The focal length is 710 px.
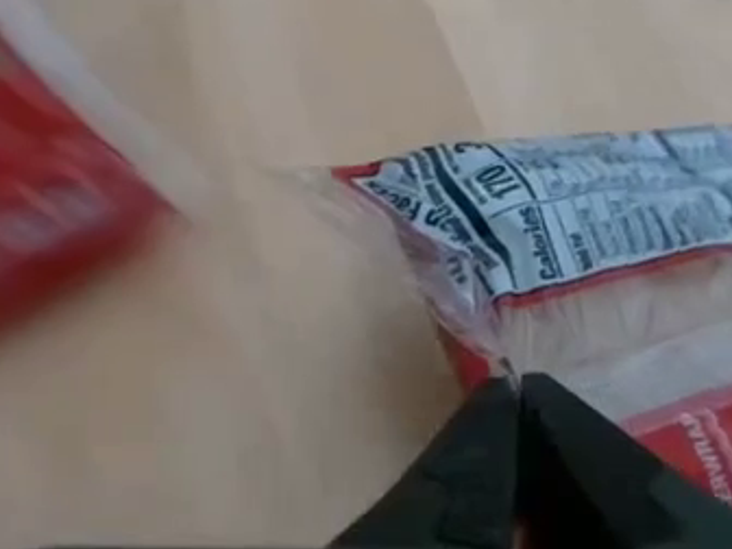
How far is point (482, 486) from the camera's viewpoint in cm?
6.8

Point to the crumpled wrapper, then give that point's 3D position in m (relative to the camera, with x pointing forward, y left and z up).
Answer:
(654, 260), at (0.121, -0.052, 0.003)

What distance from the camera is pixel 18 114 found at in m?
0.161

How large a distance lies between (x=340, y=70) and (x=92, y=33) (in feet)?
0.218

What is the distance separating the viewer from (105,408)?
5.50 inches

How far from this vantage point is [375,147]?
7.21 inches

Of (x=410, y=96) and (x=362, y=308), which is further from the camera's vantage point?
(x=410, y=96)

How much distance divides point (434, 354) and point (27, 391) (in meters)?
0.080

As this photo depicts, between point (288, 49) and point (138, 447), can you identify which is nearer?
point (138, 447)

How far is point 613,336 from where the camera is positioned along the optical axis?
114mm

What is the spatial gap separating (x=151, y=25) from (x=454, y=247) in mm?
129

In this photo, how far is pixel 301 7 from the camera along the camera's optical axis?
0.211m

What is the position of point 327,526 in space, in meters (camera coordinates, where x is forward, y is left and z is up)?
(0.130, 0.007, -0.046)

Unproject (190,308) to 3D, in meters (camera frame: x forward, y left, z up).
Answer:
(0.153, 0.036, -0.007)

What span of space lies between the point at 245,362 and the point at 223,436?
0.052ft

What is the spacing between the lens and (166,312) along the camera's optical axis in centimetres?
15.2

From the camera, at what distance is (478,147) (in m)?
0.129
